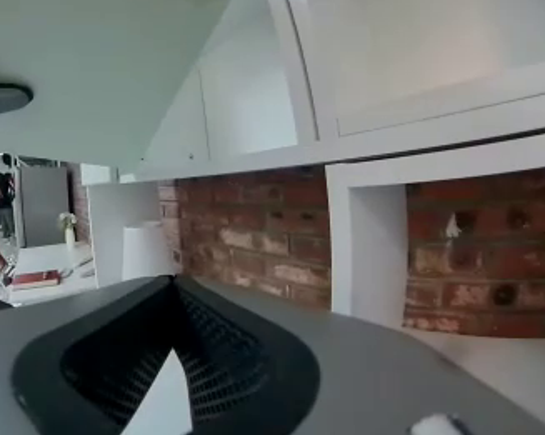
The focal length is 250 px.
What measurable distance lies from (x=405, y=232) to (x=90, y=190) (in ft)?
2.439

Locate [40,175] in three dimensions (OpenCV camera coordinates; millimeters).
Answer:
(-2293, -303, 1836)

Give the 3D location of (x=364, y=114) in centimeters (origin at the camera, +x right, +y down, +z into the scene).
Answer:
(6.1, -6.2, 15.9)

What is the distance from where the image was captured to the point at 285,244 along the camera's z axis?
0.599 metres

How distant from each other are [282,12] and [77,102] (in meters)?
0.239

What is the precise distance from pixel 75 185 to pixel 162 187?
1878mm

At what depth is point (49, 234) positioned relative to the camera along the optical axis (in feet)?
6.427

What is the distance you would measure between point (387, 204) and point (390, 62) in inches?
8.82

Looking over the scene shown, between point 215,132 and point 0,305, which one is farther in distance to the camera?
point 0,305

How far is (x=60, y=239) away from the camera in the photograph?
2.068 metres

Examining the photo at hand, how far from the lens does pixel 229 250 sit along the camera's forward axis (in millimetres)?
721

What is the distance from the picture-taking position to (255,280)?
675mm

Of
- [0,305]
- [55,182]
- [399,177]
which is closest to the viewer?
[399,177]

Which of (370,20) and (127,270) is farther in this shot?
(127,270)

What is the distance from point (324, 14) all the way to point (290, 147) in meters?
0.120

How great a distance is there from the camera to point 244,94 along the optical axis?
19.91 inches

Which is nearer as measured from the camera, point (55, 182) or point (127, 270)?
point (127, 270)

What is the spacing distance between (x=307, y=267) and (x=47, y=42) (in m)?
0.577

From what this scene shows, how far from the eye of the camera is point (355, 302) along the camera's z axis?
20.4cm

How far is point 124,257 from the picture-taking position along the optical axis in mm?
643

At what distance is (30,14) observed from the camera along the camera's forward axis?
92mm

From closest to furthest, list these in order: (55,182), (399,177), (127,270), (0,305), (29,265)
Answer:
(399,177) → (127,270) → (0,305) → (29,265) → (55,182)

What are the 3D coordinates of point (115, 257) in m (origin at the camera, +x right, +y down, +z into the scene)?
(-0.457, 0.144, 0.683)
